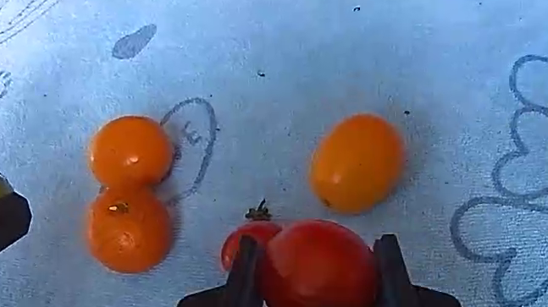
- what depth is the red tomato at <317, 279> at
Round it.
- 11 cm
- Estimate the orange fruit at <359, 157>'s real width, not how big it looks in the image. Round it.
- 4 cm
